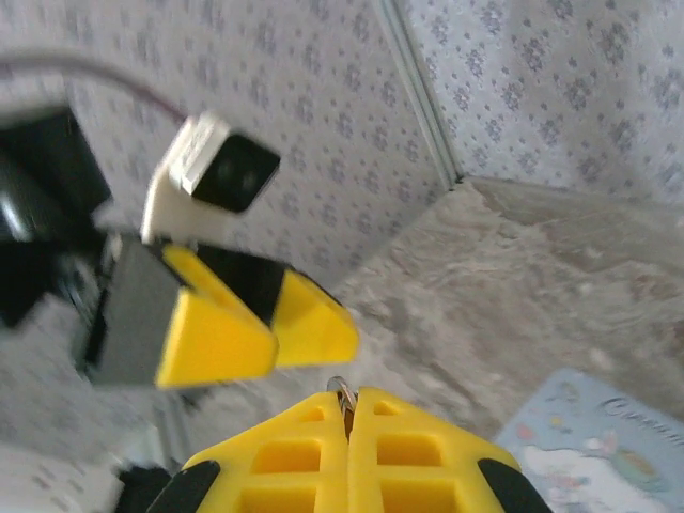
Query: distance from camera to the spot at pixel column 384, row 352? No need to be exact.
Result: Around 618 mm.
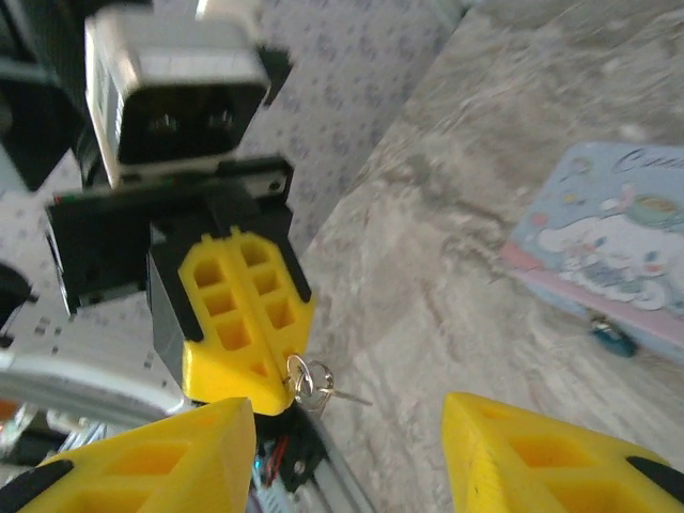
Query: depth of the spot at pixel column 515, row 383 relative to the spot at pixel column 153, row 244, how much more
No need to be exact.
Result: Looks like 228 mm.
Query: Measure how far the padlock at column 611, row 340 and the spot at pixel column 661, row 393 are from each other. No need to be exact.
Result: Around 45 mm.
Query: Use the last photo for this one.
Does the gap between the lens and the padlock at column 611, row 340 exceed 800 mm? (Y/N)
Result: N
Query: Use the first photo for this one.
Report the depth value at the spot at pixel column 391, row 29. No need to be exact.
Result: The camera is 776 mm from the spot at pixel column 391, row 29.
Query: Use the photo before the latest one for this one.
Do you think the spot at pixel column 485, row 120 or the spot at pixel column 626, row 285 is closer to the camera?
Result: The spot at pixel column 626, row 285 is in front.
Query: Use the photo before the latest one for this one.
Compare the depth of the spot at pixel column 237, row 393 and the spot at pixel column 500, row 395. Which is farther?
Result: That would be the spot at pixel column 237, row 393.
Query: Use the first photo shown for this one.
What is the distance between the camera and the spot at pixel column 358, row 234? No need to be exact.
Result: 879 mm.
